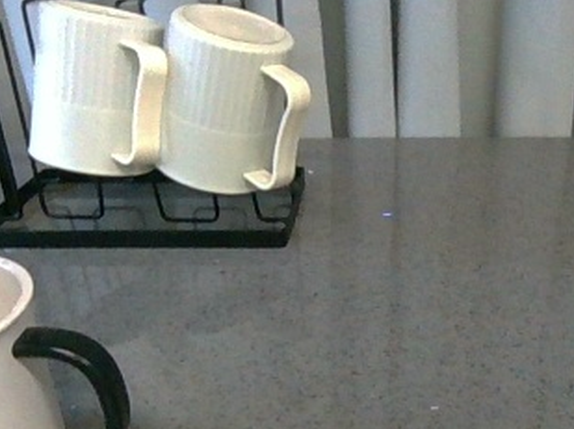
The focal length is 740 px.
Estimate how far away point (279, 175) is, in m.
0.467
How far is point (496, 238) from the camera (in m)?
0.536
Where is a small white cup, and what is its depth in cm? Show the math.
Pixel: (101, 58)
Edges: (89, 172), (106, 8)
Span in pixels = √((106 - 89)² + (172 - 8)²) = 165 px
Physical span ≈ 10.1 cm
Depth = focal length · physical span / span in pixels = 740 · 10.1 / 165 = 45.3 cm
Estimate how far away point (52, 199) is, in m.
0.602
